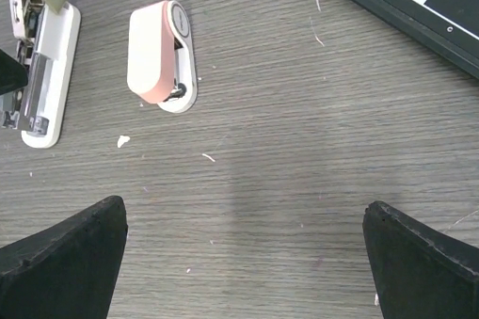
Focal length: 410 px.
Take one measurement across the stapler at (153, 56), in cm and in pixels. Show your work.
Physical size: about 4.0 cm
Edges: (128, 56), (193, 56)
Size in the image = 193 - 128 = 65 px
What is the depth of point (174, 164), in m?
0.259
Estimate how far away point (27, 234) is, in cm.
29.4
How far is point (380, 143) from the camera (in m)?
0.218
